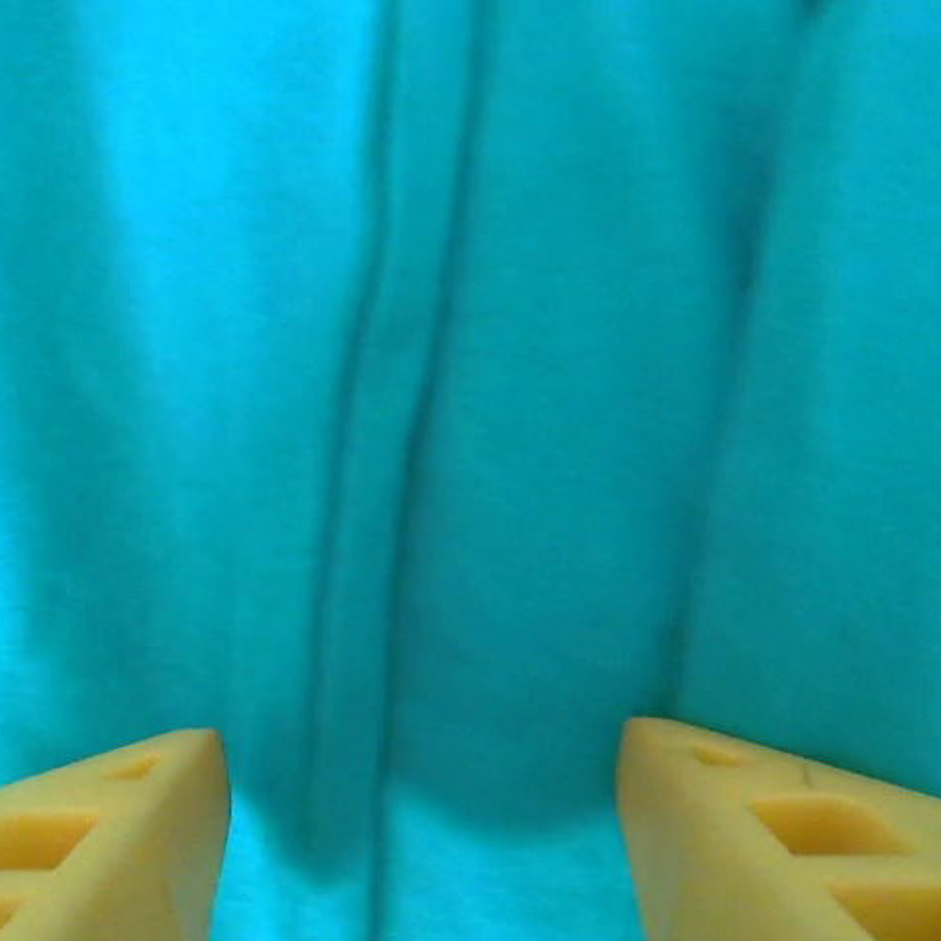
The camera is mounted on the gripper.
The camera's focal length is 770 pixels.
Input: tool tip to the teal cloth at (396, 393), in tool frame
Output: left 0.003 m, up 0.043 m and forward 0.012 m
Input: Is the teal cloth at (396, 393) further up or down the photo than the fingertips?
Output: up
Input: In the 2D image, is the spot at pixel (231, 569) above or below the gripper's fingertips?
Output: above
